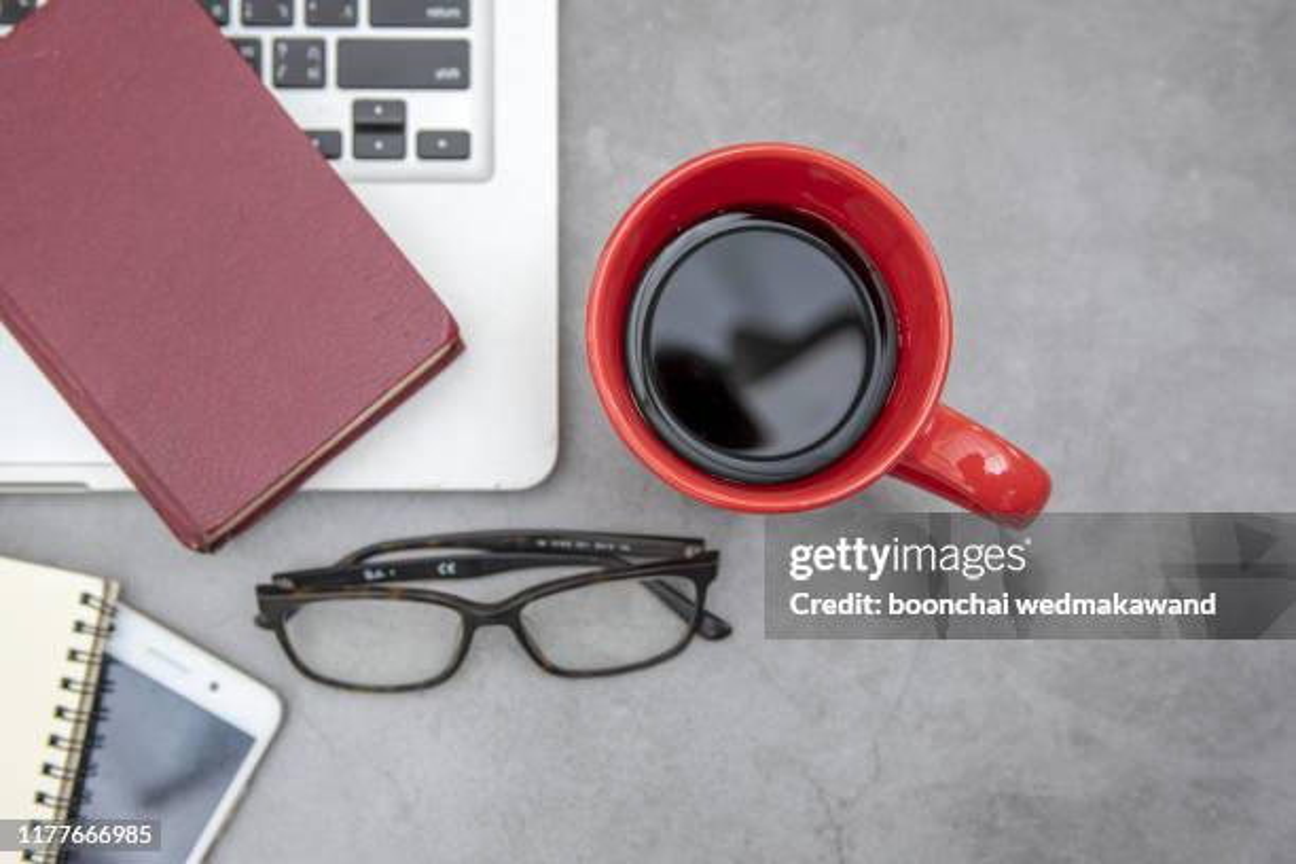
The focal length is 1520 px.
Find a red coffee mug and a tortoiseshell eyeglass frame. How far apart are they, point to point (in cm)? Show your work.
Red coffee mug: at (915, 310), depth ≈ 39.4 cm
Tortoiseshell eyeglass frame: at (498, 560), depth ≈ 46.4 cm
Offset in the image plane ≈ 13.5 cm
Depth offset = 46.4 − 39.4 = 7.0 cm
Distance = √(offset in the image plane² + depth offset²) = √(13.5² + 7.0²) = 15.2 cm
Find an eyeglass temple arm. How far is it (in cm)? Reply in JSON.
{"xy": [483, 570], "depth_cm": 46.6}
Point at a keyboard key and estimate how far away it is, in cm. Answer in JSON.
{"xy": [403, 64], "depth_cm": 44.3}
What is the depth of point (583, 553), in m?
0.463
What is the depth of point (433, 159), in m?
0.447
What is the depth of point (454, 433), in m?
0.450
